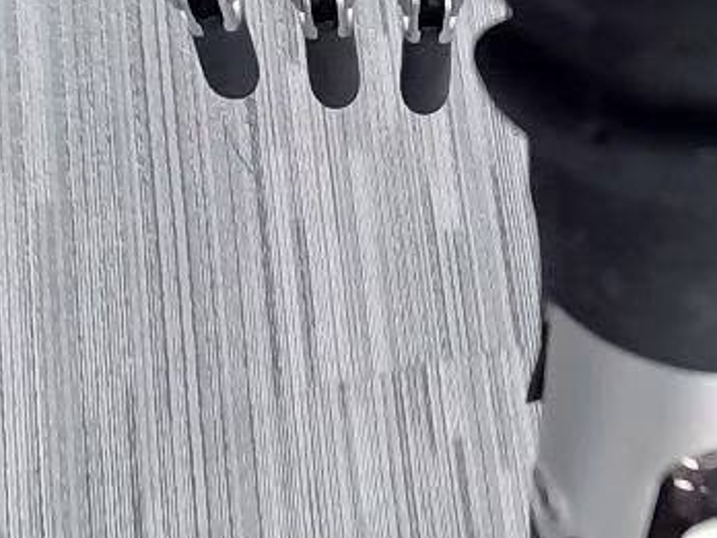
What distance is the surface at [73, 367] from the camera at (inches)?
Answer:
approx. 21.9 in
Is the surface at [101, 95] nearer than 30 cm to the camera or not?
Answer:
no
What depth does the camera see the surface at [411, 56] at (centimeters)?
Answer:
approx. 15.1 cm
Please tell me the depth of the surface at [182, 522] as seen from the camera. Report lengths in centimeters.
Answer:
approx. 58.9 cm
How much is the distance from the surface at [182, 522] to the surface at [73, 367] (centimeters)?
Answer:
approx. 16.5 cm
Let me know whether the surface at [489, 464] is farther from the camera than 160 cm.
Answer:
no
